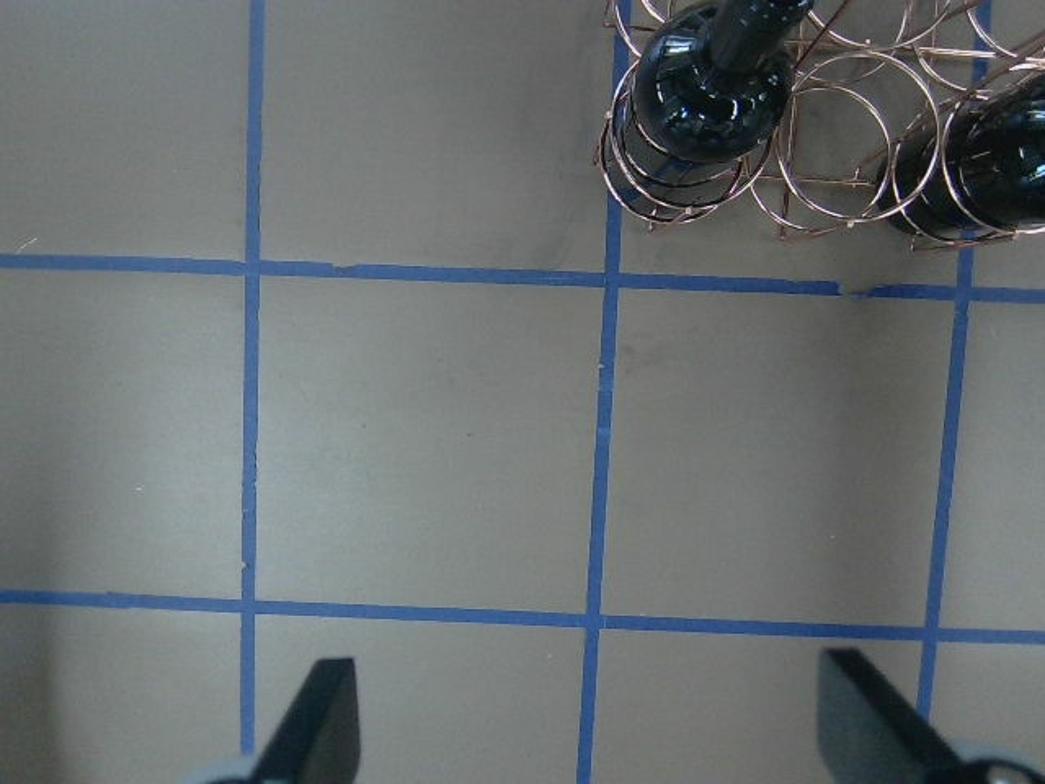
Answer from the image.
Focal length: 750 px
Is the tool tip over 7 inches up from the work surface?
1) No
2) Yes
2
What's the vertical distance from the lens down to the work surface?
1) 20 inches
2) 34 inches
1
